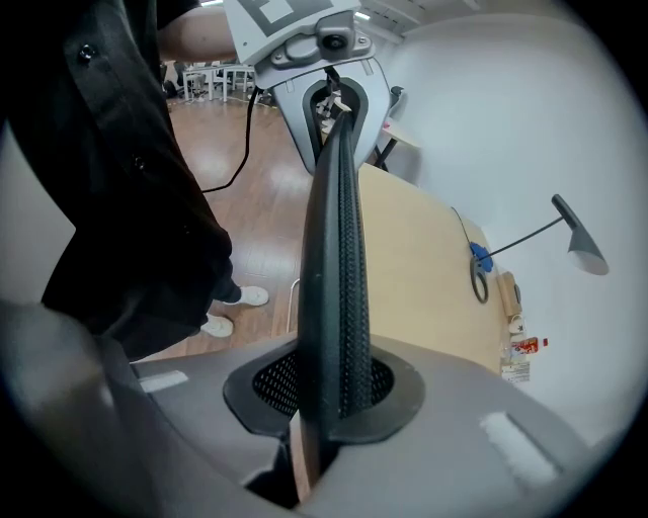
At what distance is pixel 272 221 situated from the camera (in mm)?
1176

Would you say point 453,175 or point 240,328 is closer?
point 240,328

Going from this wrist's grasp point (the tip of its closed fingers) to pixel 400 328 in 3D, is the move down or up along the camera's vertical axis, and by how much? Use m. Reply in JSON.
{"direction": "down", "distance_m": 0.107}

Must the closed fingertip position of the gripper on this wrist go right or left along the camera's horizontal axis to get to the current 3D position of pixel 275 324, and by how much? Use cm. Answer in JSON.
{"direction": "left", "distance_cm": 31.9}

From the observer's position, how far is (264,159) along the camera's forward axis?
4.803 ft

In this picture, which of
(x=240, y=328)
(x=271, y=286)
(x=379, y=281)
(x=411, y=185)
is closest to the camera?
(x=379, y=281)

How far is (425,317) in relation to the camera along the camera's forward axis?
326mm

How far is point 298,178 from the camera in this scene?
58.32 inches

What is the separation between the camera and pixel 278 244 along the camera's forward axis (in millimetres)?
1111

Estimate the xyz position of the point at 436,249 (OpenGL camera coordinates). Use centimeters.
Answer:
(37.6, 1.6, -45.9)

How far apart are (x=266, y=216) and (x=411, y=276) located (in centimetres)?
114.3

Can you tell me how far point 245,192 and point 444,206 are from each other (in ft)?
4.839

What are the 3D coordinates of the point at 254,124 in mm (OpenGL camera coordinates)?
(-1094, 1942, -1751)

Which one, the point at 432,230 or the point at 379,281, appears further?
the point at 432,230

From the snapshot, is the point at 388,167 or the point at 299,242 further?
the point at 388,167

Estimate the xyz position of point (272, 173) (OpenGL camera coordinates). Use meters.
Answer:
(-0.559, 0.825, -1.403)

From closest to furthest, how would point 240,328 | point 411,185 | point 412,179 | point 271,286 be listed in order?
point 411,185, point 240,328, point 271,286, point 412,179

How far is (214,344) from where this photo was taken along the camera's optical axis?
0.703 m

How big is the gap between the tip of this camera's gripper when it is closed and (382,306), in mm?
238

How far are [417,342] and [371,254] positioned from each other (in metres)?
0.234

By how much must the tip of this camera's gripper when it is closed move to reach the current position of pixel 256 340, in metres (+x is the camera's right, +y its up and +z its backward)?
(-0.421, -0.470, -0.694)

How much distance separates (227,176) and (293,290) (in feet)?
4.105

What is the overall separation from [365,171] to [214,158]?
1.717 m

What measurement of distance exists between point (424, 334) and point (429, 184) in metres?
1.605

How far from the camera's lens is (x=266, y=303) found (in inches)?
36.36

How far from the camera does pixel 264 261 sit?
1.023 m

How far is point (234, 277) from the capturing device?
90.8 cm
